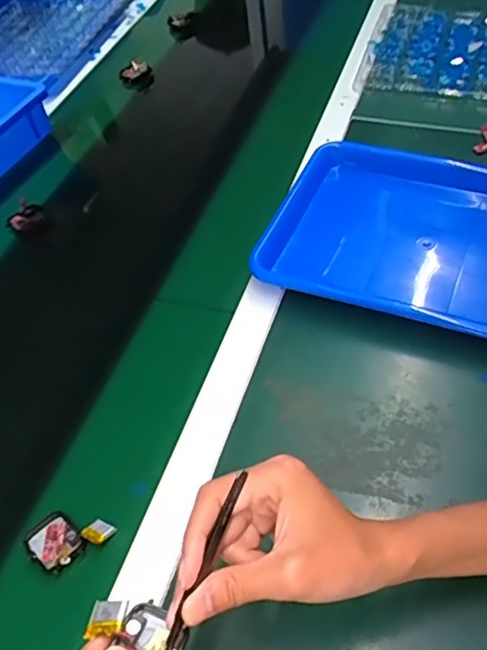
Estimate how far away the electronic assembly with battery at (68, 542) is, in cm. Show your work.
Edges: (36, 563), (102, 520)
True size ≈ 6.3 cm
Size in pixels = √((102 − 36)² + (563 − 520)²) = 79 px
Focal length ≈ 580 px
Depth = focal length × true size ÷ size in pixels = 580 × 6.3 ÷ 79 = 46.3 cm
